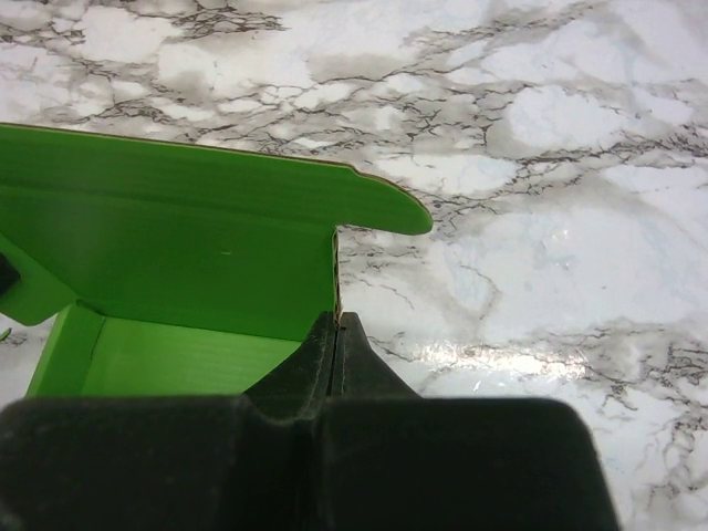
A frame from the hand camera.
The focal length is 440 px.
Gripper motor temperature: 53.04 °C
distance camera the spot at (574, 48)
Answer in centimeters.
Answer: ~26.0 centimetres
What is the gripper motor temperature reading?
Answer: The gripper motor temperature is 53.04 °C.
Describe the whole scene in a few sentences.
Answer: A black gripper at the bottom of the view is closed around or against the edge of an open green cardboard box. The box's lid is raised, with a rounded flap sticking out to the right. Everything sits over a shiny white and grey marble-patterned surface with dark veins.
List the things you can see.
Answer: Green cardboard box, black gripper, marble-patterned surface
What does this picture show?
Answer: It shows a black gripper at the edge of an open green cardboard box on a marble-patterned surface.
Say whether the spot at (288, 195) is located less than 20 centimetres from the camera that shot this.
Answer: yes
